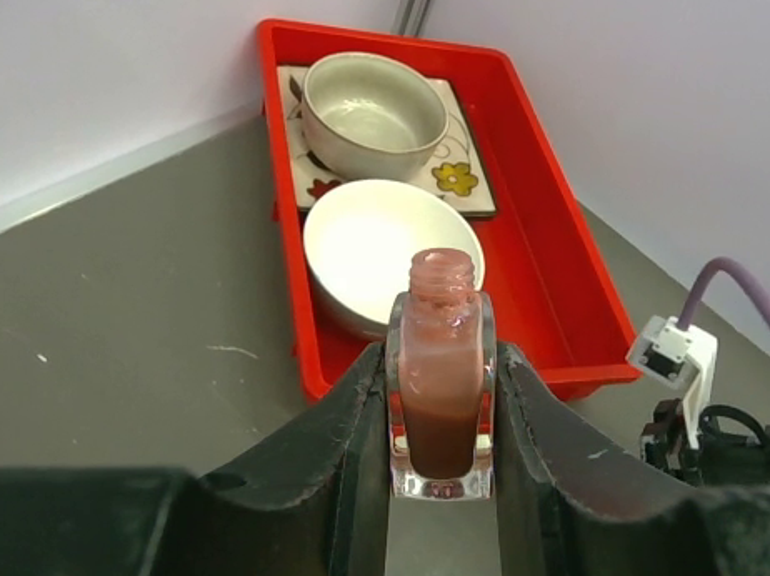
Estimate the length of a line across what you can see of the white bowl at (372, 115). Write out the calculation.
Actual span ≈ 14.6 cm
Edge pixels: (302, 117), (447, 117)
Apparent span = 447 - 302 = 145 px
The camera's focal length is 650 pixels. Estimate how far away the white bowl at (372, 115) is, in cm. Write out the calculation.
Distance = focal length * actual span / apparent span = 650 * 14.6 / 145 = 65.4 cm
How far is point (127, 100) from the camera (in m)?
0.591
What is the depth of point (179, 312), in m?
0.534
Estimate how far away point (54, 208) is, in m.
0.554
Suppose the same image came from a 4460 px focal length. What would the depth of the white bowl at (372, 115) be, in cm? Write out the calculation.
Distance = focal length * actual span / apparent span = 4460 * 14.6 / 145 = 449.1 cm
